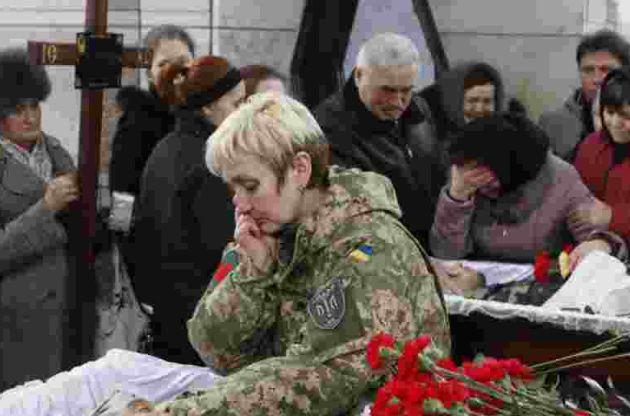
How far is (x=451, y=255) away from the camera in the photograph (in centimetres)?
478

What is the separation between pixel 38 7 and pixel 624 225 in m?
2.48

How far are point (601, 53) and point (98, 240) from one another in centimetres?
262

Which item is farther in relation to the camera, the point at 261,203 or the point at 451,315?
the point at 451,315

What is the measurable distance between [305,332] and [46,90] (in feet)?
6.62

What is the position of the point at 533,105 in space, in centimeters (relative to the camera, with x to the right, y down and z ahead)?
(131, -61, 720)

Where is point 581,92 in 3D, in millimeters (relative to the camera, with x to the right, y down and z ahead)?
(1272, -550, 5748)

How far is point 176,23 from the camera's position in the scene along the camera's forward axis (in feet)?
20.2

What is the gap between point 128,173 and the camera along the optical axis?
15.8 ft

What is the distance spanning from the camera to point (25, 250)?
420 cm

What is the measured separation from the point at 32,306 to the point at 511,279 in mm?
1803

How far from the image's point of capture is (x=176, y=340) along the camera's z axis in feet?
14.3

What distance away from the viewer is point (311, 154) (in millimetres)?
2751

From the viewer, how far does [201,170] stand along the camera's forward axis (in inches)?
162

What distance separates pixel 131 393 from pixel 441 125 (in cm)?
355

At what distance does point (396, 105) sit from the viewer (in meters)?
4.64

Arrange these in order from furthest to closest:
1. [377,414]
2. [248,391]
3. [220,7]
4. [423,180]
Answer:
1. [220,7]
2. [423,180]
3. [248,391]
4. [377,414]

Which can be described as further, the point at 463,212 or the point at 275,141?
the point at 463,212

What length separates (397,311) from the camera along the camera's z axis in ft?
8.66

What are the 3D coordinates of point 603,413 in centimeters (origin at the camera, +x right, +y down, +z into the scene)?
(56, 40, 232)

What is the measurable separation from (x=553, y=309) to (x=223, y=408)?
1.75 meters

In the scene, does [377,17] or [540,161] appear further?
[377,17]

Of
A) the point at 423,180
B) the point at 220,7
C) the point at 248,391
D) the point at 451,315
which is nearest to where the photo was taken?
the point at 248,391
